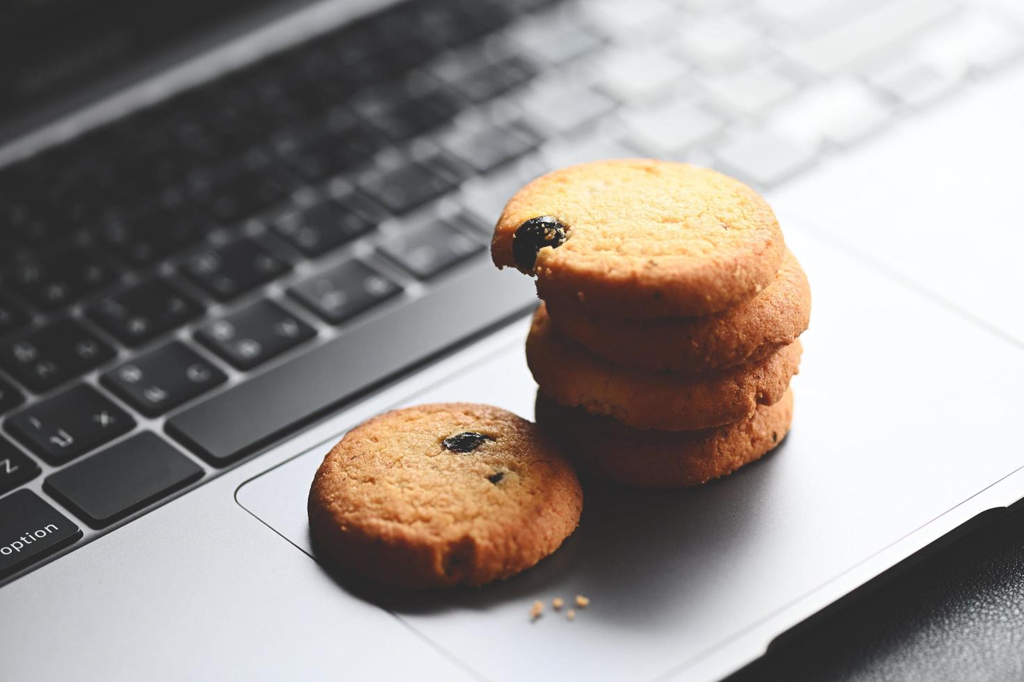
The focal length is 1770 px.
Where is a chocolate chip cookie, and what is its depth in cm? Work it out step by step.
Pixel: (640, 239)
Endpoints: (495, 231), (783, 245)
Size in pixels = √((783 − 495)² + (245 − 231)²) = 288 px
Actual size ≈ 4.3 cm
Distance from the camera = focal length × actual size ÷ size in pixels = 1770 × 4.3 ÷ 288 = 26.4 cm
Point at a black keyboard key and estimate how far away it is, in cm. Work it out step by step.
Pixel: (348, 363)
Endpoints: (185, 443), (526, 283)
Size in pixels = √((526 − 185)² + (443 − 283)²) = 377 px
Actual size ≈ 6.6 cm
Distance from the camera = focal length × actual size ÷ size in pixels = 1770 × 6.6 ÷ 377 = 31.0 cm
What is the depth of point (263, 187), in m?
0.362
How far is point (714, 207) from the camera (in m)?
0.268
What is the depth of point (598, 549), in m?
0.266
